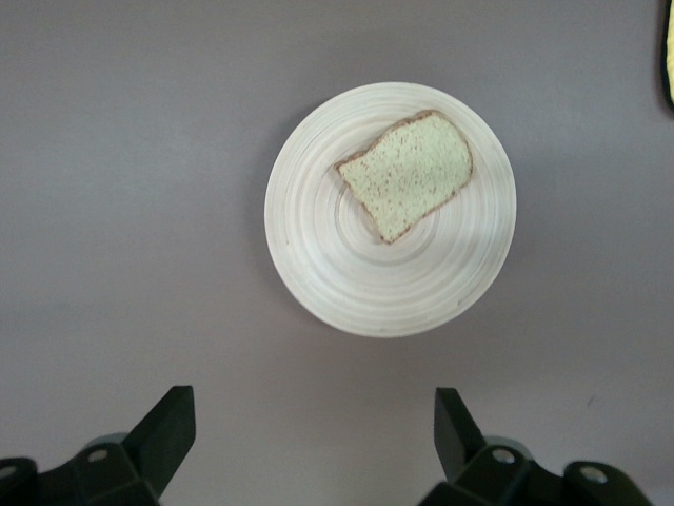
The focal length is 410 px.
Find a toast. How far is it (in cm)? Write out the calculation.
Location: (405, 174)
Opposite edges: (362, 205), (461, 135)
Size in pixels = sqrt((461 - 362)^2 + (205 - 135)^2) = 121 px
True size ≈ 14.0 cm
Distance from the camera = focal length * true size / size in pixels = 410 * 14.0 / 121 = 47.4 cm
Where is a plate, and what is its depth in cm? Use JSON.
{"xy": [316, 264], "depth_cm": 51.2}
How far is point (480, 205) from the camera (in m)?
0.511
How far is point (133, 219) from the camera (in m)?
0.491
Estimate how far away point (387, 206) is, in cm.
49.9
